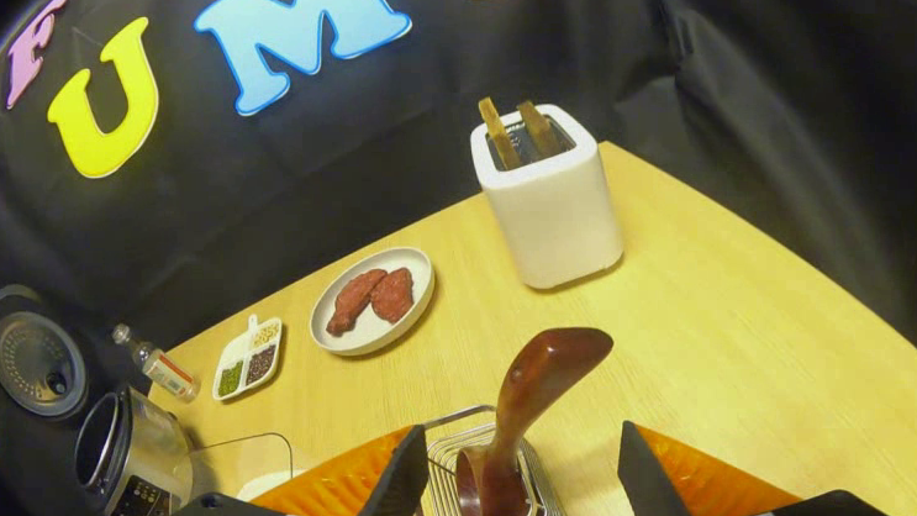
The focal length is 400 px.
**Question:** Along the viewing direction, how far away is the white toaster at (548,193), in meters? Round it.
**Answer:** 0.34 meters

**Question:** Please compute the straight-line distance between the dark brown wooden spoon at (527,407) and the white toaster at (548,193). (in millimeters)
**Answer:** 241 millimeters

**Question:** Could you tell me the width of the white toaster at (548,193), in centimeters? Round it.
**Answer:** 11 centimeters

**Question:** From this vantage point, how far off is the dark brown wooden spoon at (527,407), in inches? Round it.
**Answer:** 6 inches

